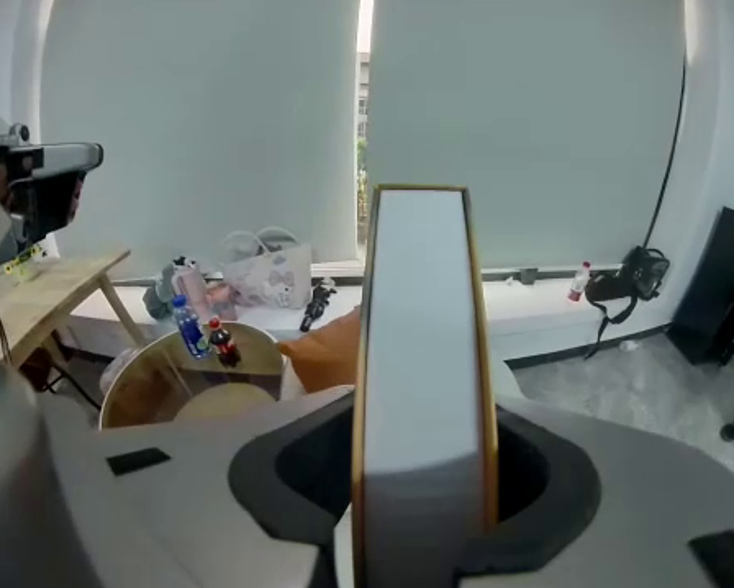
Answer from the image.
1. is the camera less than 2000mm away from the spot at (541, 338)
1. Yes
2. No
1
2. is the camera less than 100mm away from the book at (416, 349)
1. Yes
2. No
1
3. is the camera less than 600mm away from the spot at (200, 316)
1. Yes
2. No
2
